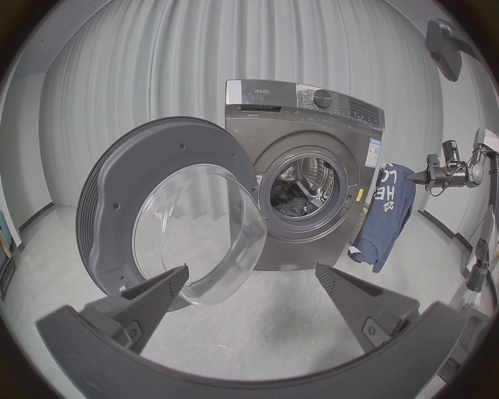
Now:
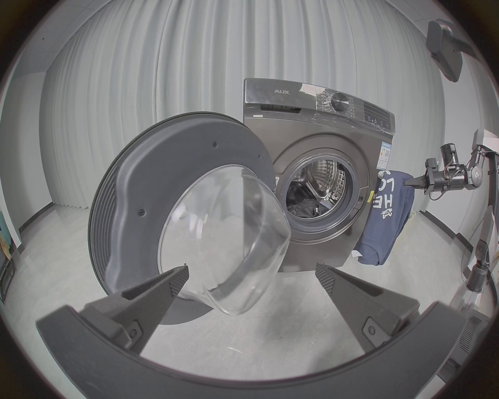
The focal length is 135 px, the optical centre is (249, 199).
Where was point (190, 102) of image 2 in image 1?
[183, 103]
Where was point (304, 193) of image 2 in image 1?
[295, 192]
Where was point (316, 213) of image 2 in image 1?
[305, 211]
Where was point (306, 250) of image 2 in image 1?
[294, 249]
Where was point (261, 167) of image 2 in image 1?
[238, 166]
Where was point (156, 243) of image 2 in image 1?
[130, 232]
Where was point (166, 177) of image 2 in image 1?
[137, 175]
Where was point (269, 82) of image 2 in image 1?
[250, 83]
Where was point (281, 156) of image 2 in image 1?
[263, 155]
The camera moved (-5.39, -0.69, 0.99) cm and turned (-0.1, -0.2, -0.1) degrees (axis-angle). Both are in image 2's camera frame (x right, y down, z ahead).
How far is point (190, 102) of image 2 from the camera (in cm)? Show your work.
Same point in image 1: (183, 103)
Lens distortion: too large to triangulate
Estimated depth ≈ 72.5 cm
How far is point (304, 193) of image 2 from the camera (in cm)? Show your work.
Same point in image 1: (295, 192)
Lens distortion: small
Without the rotation = (295, 192) rotated by (0.1, 0.2, 0.1) degrees = (296, 192)
Parallax in x = 296 - 304 = -8 px, too small to triangulate
Estimated depth ≈ 79.1 cm
